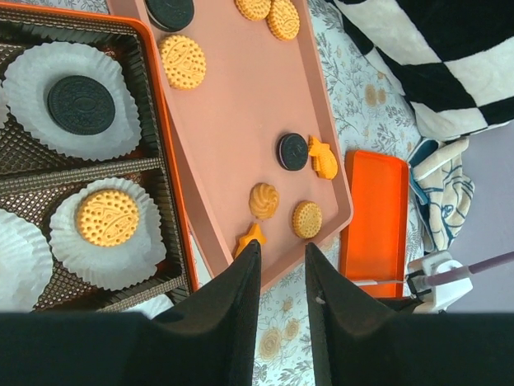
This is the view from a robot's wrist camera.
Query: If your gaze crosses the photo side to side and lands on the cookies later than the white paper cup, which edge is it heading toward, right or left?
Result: Right
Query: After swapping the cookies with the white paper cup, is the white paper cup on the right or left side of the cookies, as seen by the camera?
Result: Right
